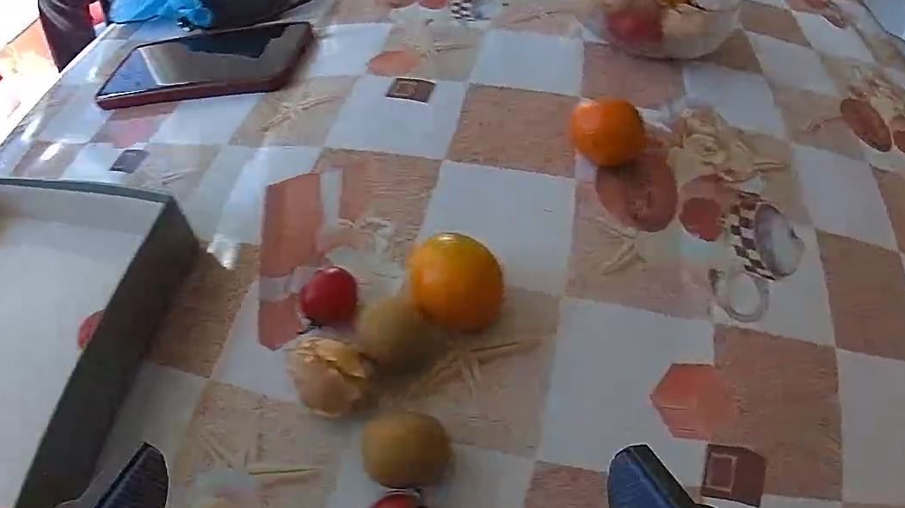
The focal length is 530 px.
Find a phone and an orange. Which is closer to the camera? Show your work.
Phone: at (242, 61), depth ≈ 32.1 cm
Orange: at (452, 270), depth ≈ 17.7 cm
Comparison: 17.7 < 32.1
Answer: orange
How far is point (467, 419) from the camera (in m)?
0.178
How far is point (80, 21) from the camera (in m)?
1.229
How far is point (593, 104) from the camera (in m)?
0.214
